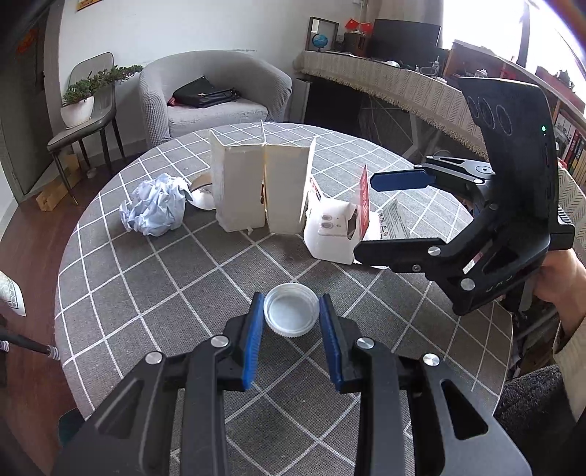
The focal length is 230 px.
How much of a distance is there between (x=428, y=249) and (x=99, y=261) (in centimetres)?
22.6

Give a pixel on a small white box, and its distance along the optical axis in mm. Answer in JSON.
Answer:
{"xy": [331, 235], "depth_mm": 178}

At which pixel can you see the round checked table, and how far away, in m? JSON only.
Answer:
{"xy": [164, 278], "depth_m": 0.134}

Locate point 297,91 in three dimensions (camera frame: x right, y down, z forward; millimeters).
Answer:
(45, -1041, 1299)

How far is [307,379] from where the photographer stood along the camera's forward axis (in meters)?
0.106

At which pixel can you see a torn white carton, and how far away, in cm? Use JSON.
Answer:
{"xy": [260, 186], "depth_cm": 14.4}

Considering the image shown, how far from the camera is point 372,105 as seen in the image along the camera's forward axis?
1.349m

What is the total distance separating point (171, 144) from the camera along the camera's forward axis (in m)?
0.266

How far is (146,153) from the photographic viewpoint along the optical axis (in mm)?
245

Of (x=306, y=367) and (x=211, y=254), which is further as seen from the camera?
(x=211, y=254)

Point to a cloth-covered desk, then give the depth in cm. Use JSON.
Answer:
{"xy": [384, 81], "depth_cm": 75.2}

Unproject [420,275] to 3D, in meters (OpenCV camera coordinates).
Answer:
(0.108, 0.028, 0.165)

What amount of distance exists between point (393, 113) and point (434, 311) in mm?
1521

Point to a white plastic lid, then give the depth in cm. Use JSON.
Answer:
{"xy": [291, 309], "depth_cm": 12.3}

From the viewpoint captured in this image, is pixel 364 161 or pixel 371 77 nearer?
pixel 364 161

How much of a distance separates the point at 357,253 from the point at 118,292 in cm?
16.2

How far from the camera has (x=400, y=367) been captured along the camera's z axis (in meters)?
0.066

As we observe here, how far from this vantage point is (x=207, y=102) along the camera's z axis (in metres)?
0.889

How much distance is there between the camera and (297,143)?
30.1cm

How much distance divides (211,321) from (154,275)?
0.181 feet

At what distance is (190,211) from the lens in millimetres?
181

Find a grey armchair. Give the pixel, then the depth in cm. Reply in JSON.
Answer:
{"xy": [251, 79], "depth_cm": 94.6}

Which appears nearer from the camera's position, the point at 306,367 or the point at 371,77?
the point at 306,367
